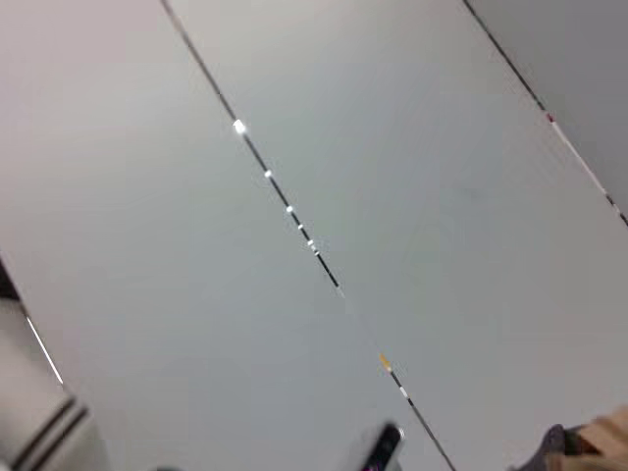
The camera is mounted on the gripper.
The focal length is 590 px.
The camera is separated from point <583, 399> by 0.830 metres.
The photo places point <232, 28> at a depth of 0.945 metres.
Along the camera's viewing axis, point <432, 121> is 0.906 metres out.
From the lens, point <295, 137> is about 0.914 metres away.
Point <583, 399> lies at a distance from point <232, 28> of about 0.758 metres.
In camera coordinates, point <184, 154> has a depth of 0.913 metres.
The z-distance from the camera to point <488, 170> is 0.889 metres.
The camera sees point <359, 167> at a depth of 0.903 metres.
